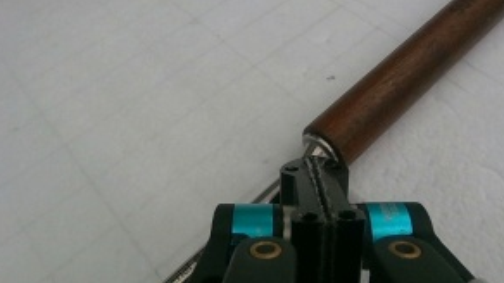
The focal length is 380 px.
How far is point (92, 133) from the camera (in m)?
0.133
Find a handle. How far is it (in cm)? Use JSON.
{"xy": [347, 128], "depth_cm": 9.9}
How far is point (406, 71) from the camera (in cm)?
12.1
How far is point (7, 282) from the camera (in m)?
0.108
